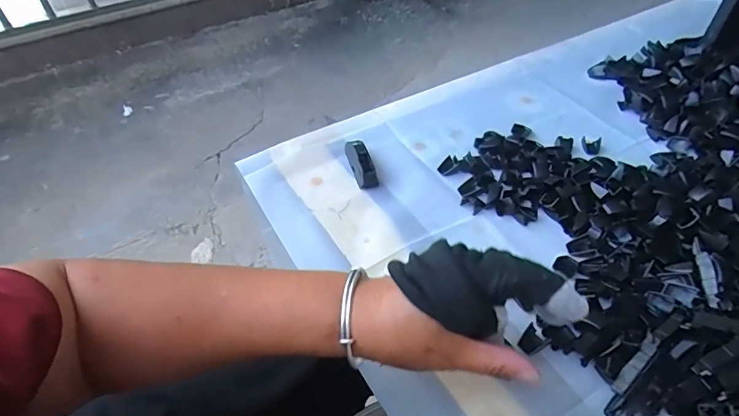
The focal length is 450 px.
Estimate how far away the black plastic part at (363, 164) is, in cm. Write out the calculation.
Edges: (352, 141), (371, 188)
True size ≈ 5.7 cm
Size in pixels = √((371 − 352)² + (188 − 141)²) = 51 px
Distance from the camera = focal length × true size ÷ size in pixels = 450 × 5.7 ÷ 51 = 50.3 cm
